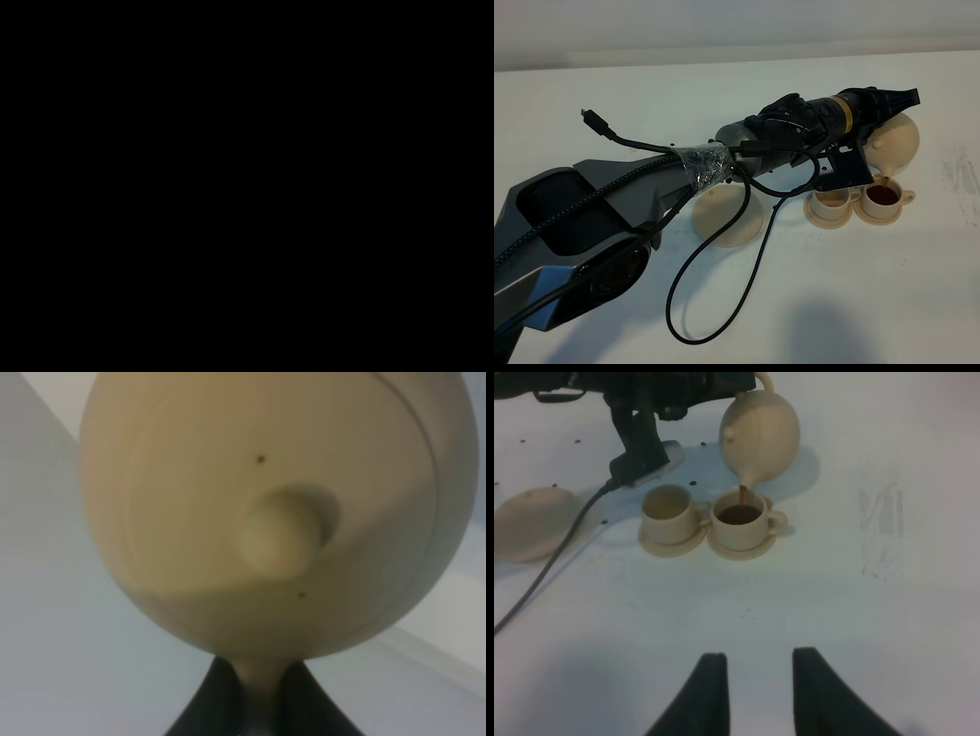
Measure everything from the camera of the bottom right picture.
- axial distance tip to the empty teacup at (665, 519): 0.317 meters
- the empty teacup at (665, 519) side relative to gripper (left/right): Left
